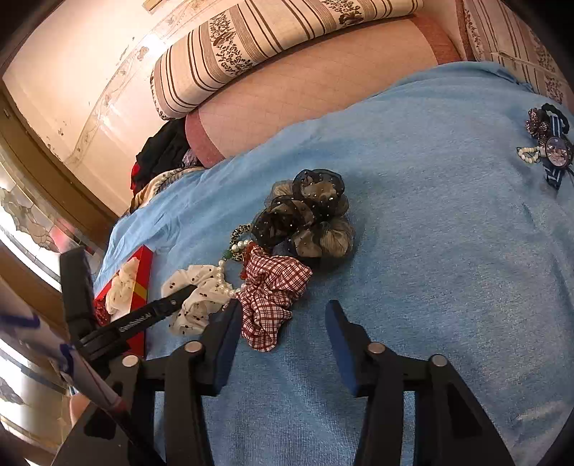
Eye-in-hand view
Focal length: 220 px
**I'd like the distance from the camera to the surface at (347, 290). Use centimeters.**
16.8

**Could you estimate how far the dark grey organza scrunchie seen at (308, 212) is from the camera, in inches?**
6.9

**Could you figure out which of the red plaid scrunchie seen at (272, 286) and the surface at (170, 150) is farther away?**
surface at (170, 150)

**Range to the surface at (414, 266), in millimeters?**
147

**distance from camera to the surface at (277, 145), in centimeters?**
40.4

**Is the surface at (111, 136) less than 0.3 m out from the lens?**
Nope.

